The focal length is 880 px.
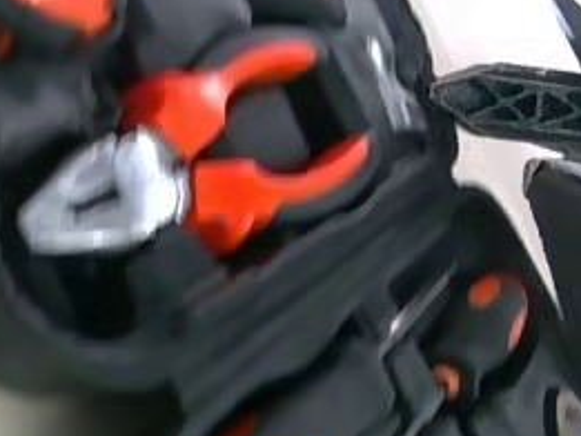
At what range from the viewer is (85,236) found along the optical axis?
0.163m

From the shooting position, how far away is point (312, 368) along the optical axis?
0.693ft

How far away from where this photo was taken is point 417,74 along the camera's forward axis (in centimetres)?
33.8

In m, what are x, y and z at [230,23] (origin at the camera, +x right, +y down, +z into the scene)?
(-0.016, -0.052, 0.234)

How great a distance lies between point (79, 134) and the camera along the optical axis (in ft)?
0.577

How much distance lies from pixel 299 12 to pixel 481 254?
11.8 centimetres

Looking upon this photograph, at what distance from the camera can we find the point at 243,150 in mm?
229

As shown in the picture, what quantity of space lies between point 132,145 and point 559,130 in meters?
0.196

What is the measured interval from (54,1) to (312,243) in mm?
88

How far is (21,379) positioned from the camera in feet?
0.513

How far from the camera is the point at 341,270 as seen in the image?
0.231m

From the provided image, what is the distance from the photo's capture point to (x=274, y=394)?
0.196 m

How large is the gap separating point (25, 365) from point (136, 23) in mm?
90

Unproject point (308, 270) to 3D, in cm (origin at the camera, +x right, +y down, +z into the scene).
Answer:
(0.4, 1.2, 21.7)

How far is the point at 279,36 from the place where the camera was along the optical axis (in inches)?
9.91

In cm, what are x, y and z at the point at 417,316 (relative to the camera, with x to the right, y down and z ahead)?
(3.7, 2.9, 27.3)
